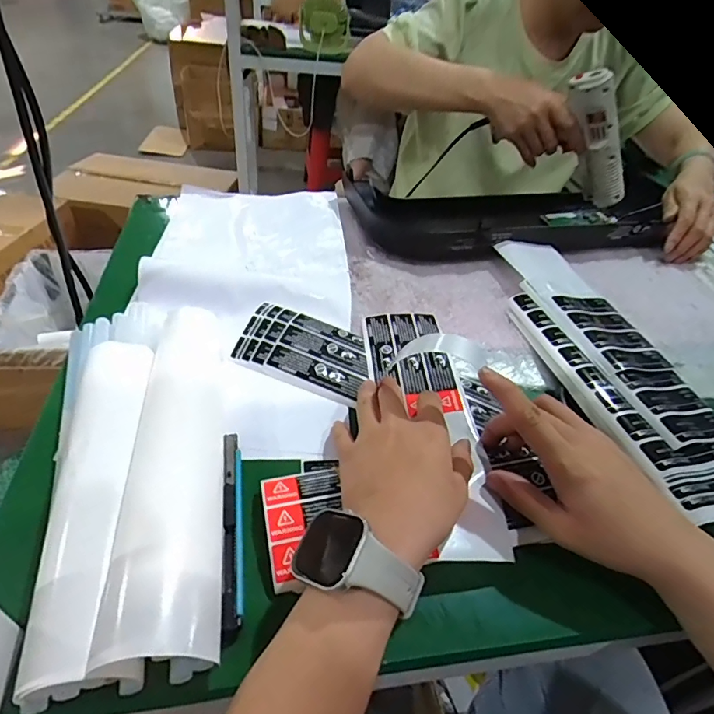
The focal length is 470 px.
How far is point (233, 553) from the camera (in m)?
0.305
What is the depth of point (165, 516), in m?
0.330
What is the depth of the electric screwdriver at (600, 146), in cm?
60.2
